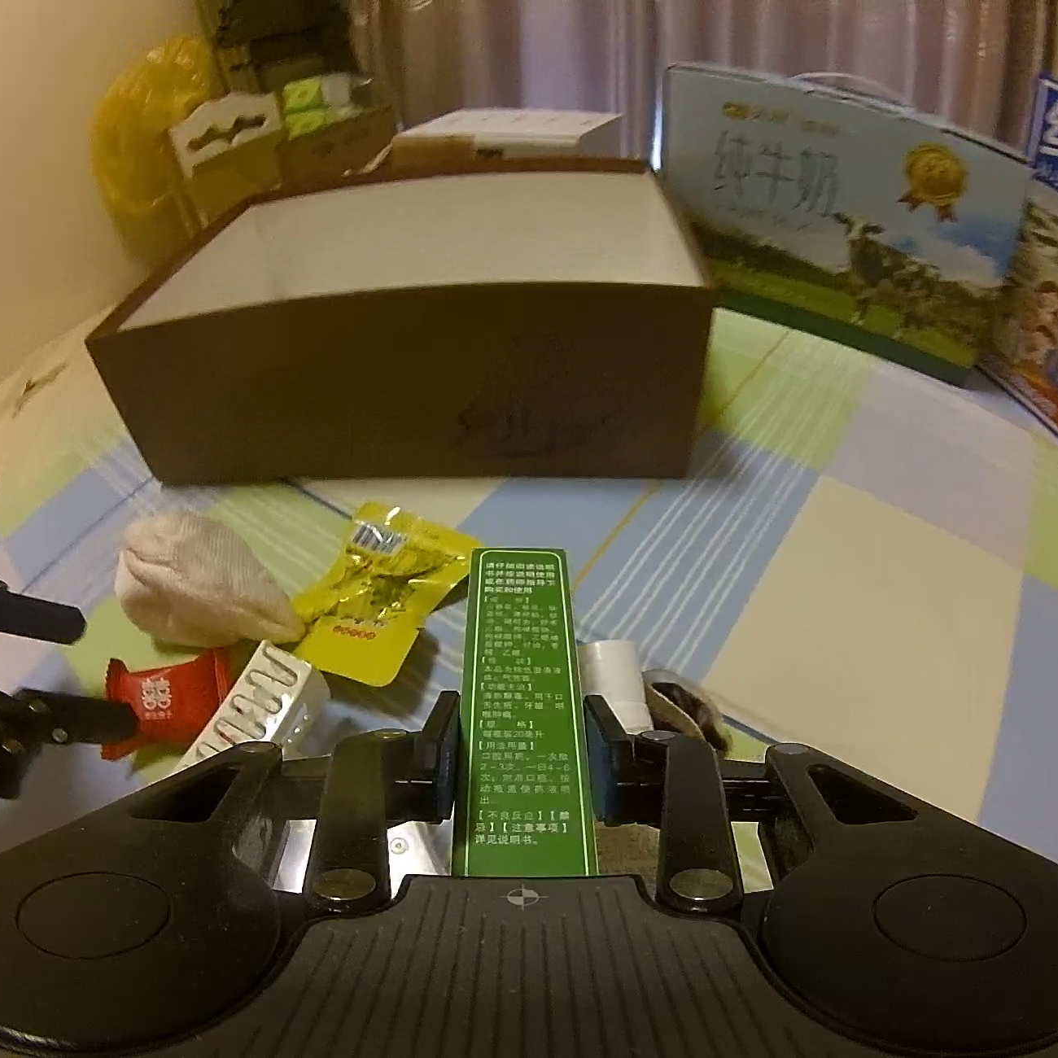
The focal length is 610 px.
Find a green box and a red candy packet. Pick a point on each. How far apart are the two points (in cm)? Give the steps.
Green box: at (525, 820), depth ≈ 10.8 cm
Red candy packet: at (172, 699), depth ≈ 22.9 cm
Difference in the image plane ≈ 15.2 cm
Depth difference = 22.9 − 10.8 = 12.1 cm
Straight-line distance = √(difference in the image plane² + depth difference²) = √(15.2² + 12.1²) = 19.4 cm
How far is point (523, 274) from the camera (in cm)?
47.5
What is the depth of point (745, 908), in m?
0.055
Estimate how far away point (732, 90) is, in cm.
31.2
